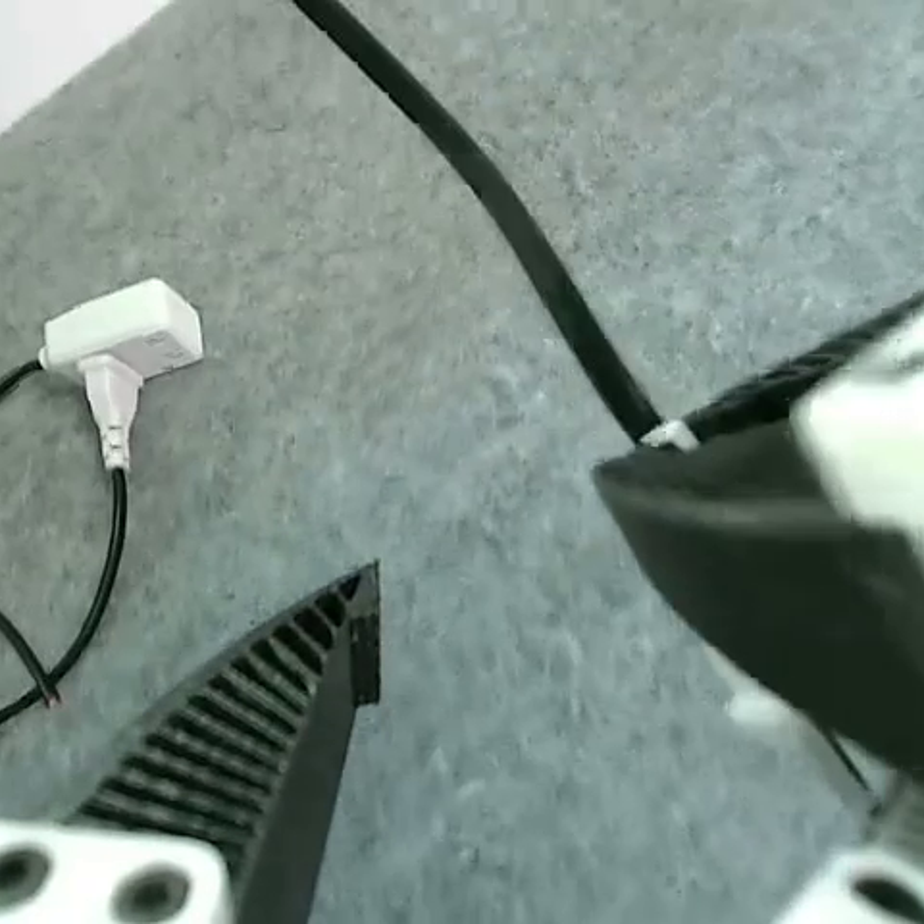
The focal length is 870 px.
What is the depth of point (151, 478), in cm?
30.3
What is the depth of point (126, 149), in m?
0.373
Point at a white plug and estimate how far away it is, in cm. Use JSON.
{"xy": [122, 337], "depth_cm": 29.6}
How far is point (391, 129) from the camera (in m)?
0.336
